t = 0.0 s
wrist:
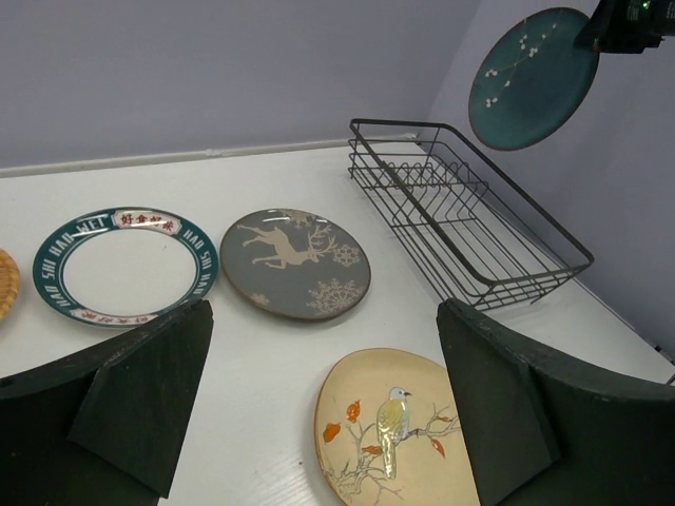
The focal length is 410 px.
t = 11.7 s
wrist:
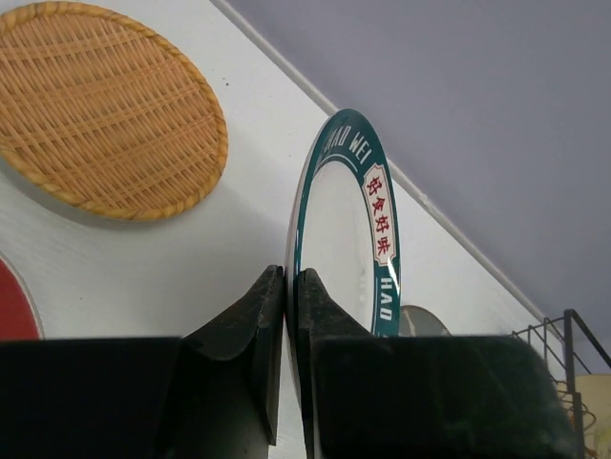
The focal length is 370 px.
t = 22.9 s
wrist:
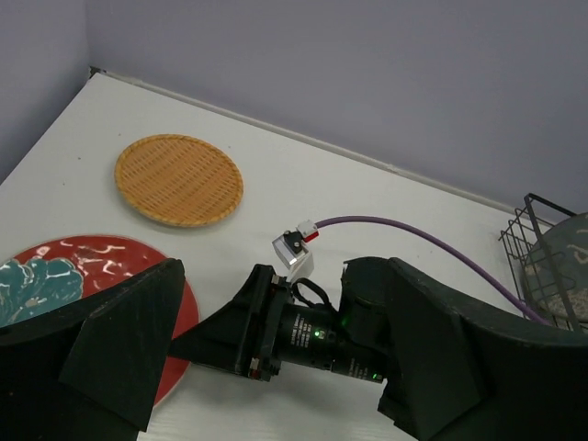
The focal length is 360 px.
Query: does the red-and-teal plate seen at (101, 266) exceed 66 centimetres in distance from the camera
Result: no
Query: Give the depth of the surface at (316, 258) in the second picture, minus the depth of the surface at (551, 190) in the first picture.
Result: -64.1 centimetres
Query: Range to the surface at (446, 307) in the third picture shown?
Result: 9.1 centimetres
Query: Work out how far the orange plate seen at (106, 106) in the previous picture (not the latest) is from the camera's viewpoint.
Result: 28.4 centimetres
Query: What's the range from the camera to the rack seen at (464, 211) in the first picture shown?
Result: 83.5 centimetres
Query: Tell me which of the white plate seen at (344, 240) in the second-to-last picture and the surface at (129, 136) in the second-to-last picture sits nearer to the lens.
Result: the white plate seen at (344, 240) in the second-to-last picture
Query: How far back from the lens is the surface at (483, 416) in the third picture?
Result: 7.3 centimetres
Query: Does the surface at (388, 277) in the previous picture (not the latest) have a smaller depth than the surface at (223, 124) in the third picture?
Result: yes
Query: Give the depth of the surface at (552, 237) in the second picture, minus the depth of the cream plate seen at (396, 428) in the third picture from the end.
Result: 15.5 centimetres
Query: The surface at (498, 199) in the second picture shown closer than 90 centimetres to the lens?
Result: yes
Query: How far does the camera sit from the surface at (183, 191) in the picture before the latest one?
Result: 29.6 centimetres
